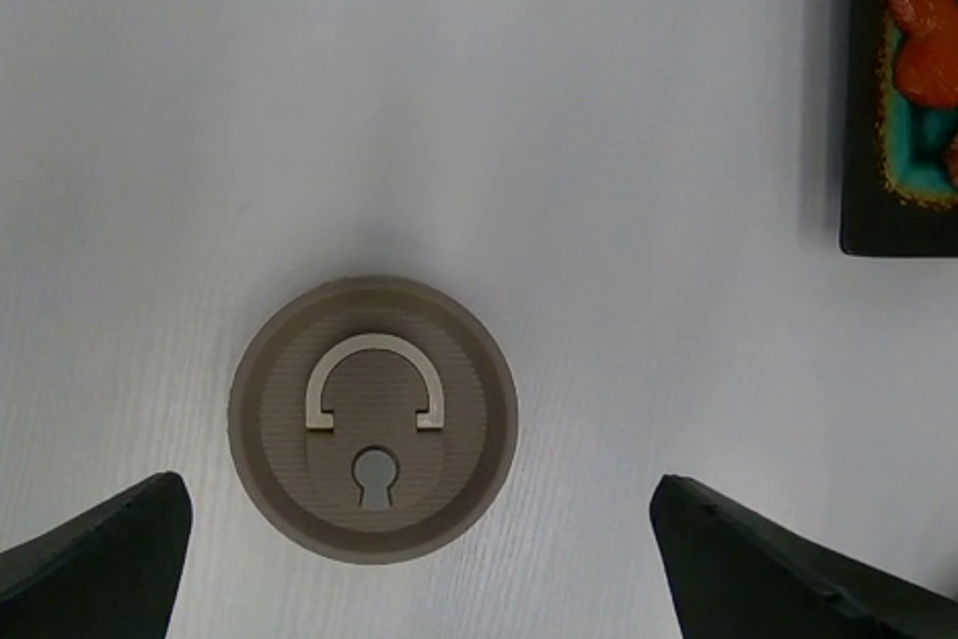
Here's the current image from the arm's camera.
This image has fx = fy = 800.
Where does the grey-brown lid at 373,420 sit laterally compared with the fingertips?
left 0.024 m
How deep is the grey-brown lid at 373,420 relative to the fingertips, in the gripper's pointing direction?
0.117 m
